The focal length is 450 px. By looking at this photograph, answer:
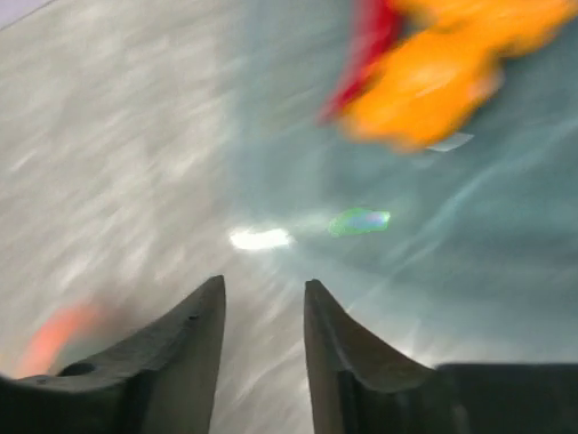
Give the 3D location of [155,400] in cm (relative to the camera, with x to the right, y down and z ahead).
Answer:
(-2.1, 2.9, 7.0)

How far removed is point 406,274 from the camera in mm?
308

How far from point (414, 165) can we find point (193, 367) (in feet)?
0.789

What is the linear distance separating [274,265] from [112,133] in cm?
21.8

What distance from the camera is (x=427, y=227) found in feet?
0.989

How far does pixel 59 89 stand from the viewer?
0.474 m

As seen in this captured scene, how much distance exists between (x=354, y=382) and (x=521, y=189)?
25.0 centimetres

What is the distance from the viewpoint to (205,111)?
38.6 centimetres

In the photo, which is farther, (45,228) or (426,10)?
(45,228)

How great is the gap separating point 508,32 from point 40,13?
475 millimetres

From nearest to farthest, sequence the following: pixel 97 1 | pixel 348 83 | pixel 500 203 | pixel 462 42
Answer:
1. pixel 462 42
2. pixel 500 203
3. pixel 348 83
4. pixel 97 1

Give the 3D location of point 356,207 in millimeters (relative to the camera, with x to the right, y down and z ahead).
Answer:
(49, -7, 324)

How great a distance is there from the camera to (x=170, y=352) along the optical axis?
0.084 metres

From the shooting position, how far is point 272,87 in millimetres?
355

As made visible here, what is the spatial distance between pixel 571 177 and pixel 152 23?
1.181ft

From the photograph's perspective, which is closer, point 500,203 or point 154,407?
point 154,407

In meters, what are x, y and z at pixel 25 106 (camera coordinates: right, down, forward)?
(-0.299, -0.125, 0.503)

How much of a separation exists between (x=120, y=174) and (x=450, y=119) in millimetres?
309

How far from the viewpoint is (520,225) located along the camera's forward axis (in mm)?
276

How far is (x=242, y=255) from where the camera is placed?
0.370 metres

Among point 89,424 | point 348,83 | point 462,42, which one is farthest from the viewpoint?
point 348,83

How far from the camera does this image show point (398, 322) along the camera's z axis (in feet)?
1.021

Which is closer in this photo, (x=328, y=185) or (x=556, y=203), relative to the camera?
(x=556, y=203)
